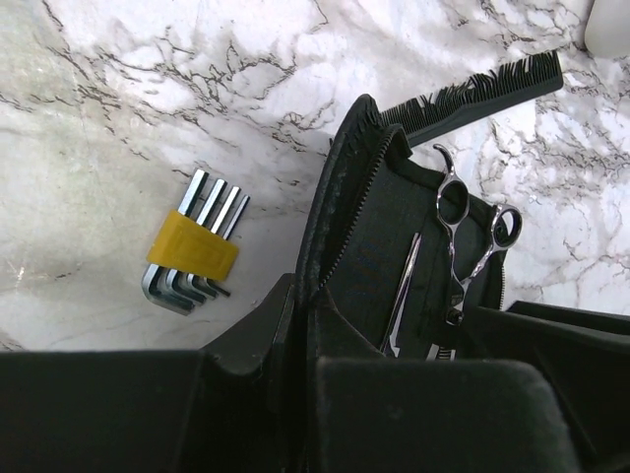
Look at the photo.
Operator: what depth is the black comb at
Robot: 206 mm from the camera.
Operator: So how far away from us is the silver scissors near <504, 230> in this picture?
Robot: About 236 mm from the camera.
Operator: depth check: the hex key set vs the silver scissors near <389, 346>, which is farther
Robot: The farther one is the silver scissors.
